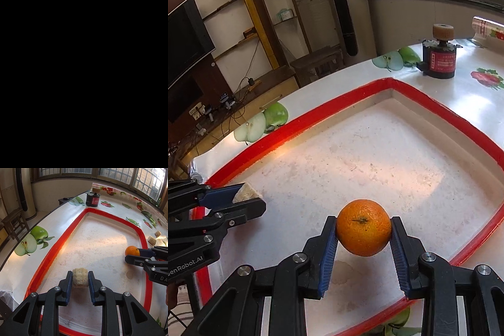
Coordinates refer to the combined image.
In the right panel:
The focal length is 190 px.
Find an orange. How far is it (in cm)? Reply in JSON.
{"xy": [364, 227], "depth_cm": 10.1}
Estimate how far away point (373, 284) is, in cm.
12.3
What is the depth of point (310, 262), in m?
0.074
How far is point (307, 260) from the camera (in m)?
0.073
